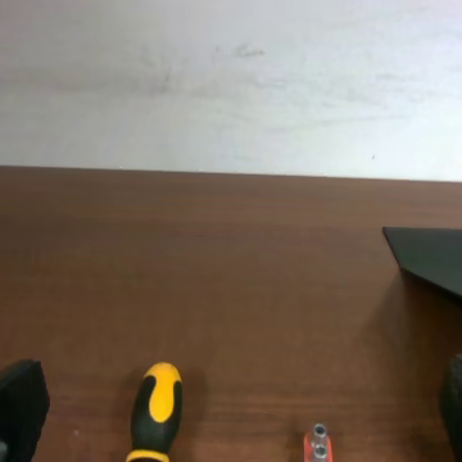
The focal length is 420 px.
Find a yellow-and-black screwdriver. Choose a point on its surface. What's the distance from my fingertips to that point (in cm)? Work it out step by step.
Where the fingertips would meet: at (242, 379), depth ≈ 9.5 cm
Yellow-and-black screwdriver: at (158, 403), depth ≈ 24.9 cm
Forward = object depth - fingertip depth = 24.9 - 9.5 = 15.4 cm
Right of the fingertips ≈ -5.2 cm
Down from the fingertips ≈ 6.9 cm
Straight-line distance = sqrt(forward^2 + right^2 + down^2) = sqrt(15.4^2 + (-5.2)^2 + 6.9^2) = 17.7 cm
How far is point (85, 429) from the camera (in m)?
0.267
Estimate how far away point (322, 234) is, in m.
0.482
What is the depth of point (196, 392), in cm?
29.4
